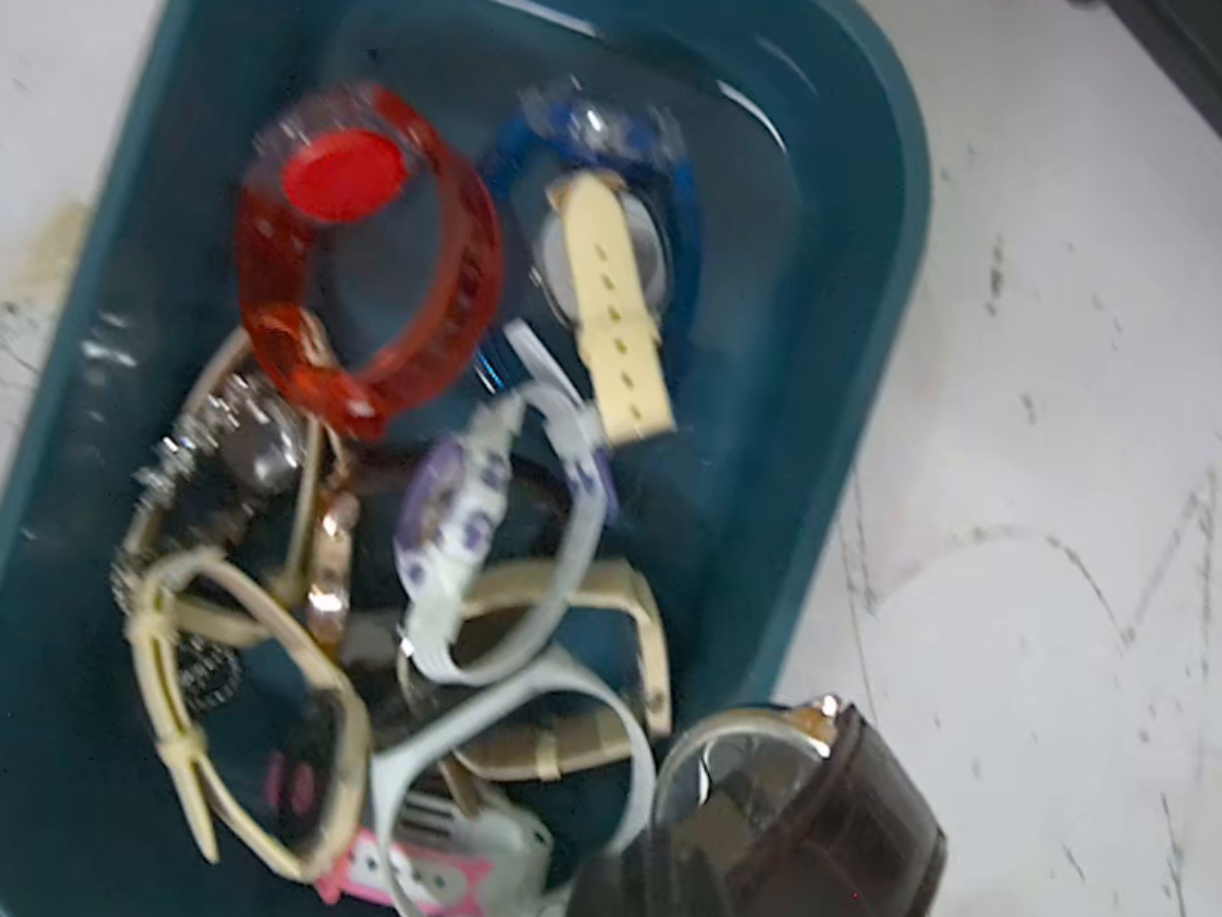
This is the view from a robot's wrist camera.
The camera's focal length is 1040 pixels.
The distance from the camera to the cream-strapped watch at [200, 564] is 23.7 cm.
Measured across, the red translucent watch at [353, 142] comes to 6.9 cm.
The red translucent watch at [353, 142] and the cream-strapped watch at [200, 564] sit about 9.8 cm from each other.
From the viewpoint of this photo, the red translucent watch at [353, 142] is 24.6 cm away.
